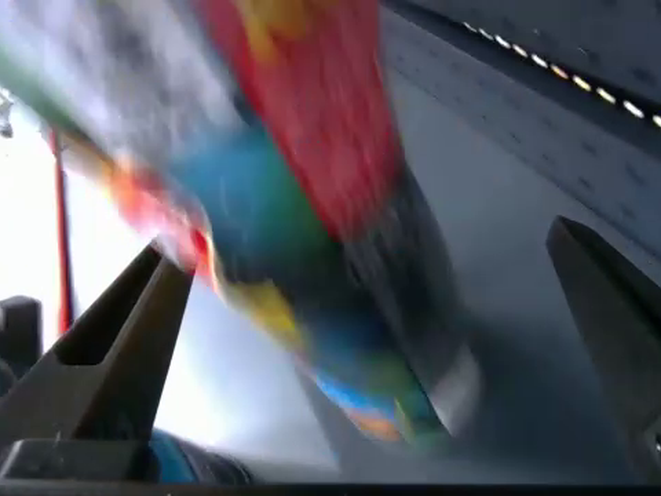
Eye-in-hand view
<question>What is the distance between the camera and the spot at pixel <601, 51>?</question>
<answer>186 mm</answer>
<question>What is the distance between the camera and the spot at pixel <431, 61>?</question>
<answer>294 mm</answer>
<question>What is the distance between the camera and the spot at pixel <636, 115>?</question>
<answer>185 mm</answer>
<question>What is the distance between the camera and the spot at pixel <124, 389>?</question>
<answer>80 mm</answer>
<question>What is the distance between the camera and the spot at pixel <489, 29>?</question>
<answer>243 mm</answer>
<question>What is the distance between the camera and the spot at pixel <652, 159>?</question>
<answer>176 mm</answer>
